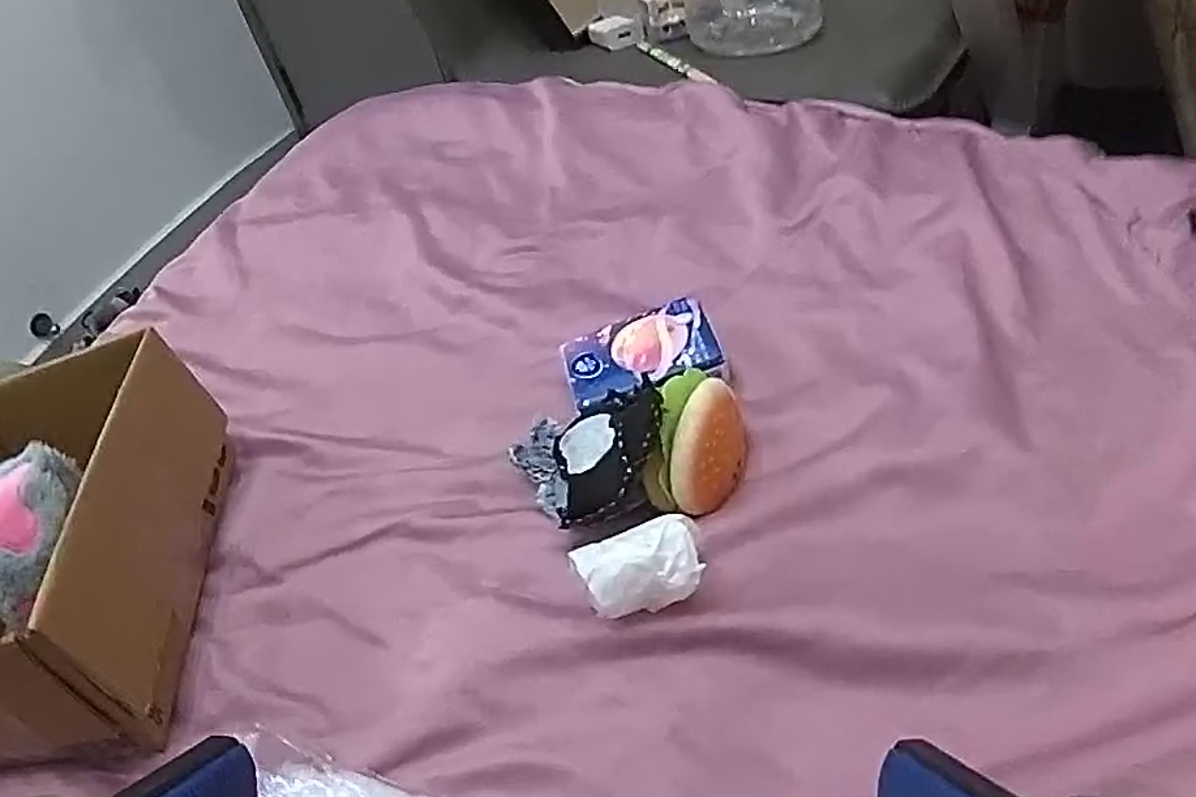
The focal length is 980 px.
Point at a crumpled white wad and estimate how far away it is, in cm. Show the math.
Position in the image: (642, 565)
Opposite edges: (586, 592), (698, 549)
Size in pixels = sqrt((698 - 586)^2 + (592 - 549)^2) = 120 px
Physical size ≈ 4.3 cm
Depth = focal length * physical size / size in pixels = 980 * 4.3 / 120 = 35.1 cm
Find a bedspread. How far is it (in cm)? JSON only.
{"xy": [929, 435], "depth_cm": 38.9}
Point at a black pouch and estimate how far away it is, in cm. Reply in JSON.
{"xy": [603, 461], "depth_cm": 39.0}
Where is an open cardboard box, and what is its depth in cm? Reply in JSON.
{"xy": [146, 565], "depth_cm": 42.1}
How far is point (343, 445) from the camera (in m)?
0.510
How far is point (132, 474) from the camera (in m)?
0.426
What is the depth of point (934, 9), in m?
0.731
